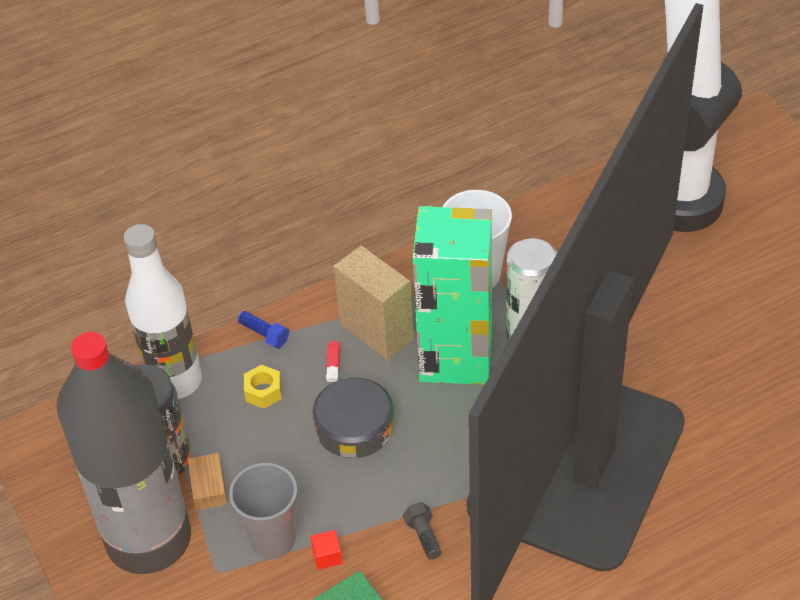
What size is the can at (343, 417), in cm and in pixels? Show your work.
Real span ≈ 8.3 cm
Edge pixels: (313, 420), (393, 414)
Span in pixels = √((393 − 313)² + (420 − 414)²) = 80 px
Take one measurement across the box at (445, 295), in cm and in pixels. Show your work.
Real span ≈ 7.7 cm
Edge pixels: (415, 295), (491, 295)
Span in pixels = 491 − 415 = 76 px
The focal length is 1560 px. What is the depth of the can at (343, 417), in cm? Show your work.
Depth = focal length × real span / span in pixels = 1560 × 8.3 / 80 = 161.9 cm
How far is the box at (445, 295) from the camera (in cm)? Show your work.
Depth = focal length × real span / span in pixels = 1560 × 7.7 / 76 = 158.1 cm
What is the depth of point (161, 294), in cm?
157.5
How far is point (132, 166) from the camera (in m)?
3.009
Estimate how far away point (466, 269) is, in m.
1.543
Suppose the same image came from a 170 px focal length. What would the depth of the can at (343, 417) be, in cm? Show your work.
Depth = focal length × real span / span in pixels = 170 × 8.3 / 80 = 17.6 cm
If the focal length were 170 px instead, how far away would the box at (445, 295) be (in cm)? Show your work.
Depth = focal length × real span / span in pixels = 170 × 7.7 / 76 = 17.2 cm
